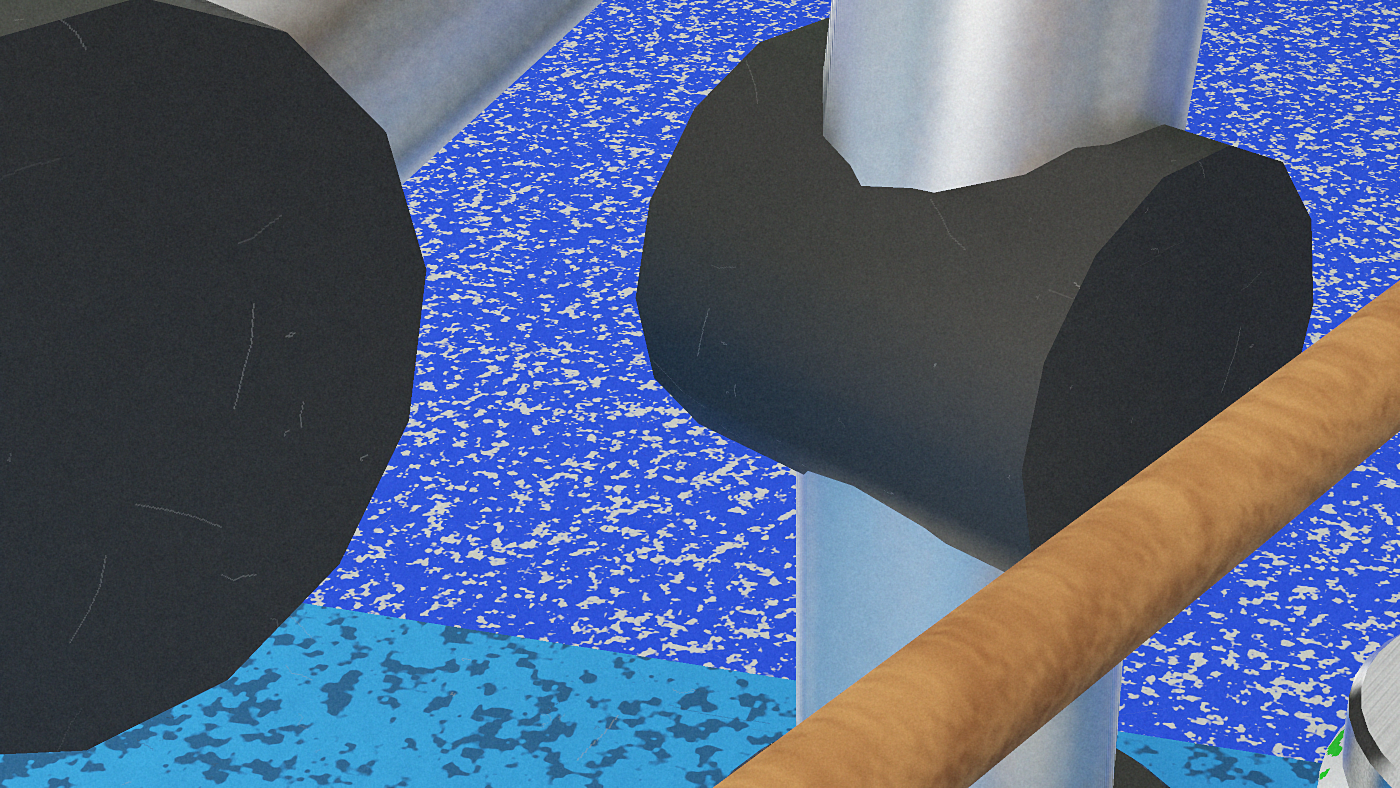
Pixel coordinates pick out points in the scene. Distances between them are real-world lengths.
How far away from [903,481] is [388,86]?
17.7 centimetres

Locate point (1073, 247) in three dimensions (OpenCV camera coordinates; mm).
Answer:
(67, -26, 433)

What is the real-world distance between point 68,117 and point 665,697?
433 mm

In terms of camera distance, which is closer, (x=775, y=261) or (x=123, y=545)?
(x=123, y=545)

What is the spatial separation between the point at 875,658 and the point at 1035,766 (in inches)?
1.70

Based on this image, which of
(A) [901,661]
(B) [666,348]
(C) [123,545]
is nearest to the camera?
(A) [901,661]

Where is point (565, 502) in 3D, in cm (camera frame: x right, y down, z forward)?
(-12.0, 9.7, 215.8)

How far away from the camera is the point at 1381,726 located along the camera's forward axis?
1.413 ft

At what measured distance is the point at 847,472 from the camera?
481mm

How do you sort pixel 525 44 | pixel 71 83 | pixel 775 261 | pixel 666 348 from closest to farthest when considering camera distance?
1. pixel 71 83
2. pixel 525 44
3. pixel 775 261
4. pixel 666 348

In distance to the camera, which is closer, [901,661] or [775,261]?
[901,661]

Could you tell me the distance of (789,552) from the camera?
2079 millimetres

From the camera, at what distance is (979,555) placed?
47.6 cm

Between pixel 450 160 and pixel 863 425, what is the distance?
2413mm

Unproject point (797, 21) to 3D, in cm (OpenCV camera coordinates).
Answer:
(13.0, -49.8, 323.0)

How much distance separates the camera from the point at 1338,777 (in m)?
0.445

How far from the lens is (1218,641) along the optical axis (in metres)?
1.950

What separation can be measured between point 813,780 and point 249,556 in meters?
0.158

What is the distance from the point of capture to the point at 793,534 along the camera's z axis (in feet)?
6.903

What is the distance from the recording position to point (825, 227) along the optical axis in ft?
1.530

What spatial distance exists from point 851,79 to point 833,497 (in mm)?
88

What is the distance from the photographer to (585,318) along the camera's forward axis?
2.475 metres
